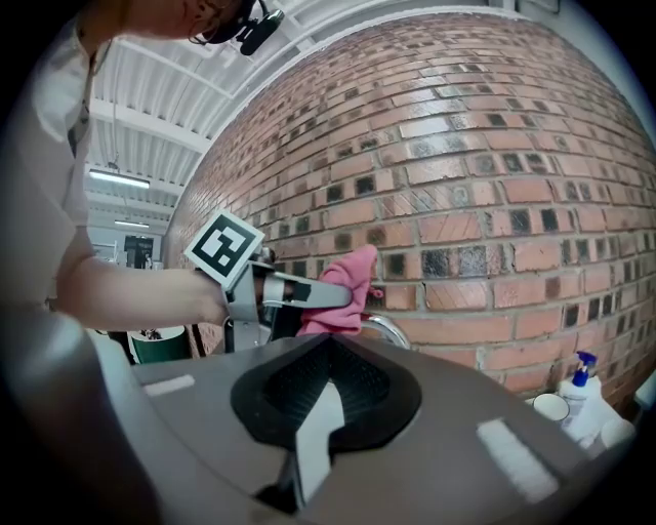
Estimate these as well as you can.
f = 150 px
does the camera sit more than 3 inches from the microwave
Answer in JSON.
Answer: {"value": null}
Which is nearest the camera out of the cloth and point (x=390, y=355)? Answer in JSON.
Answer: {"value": "point (x=390, y=355)"}
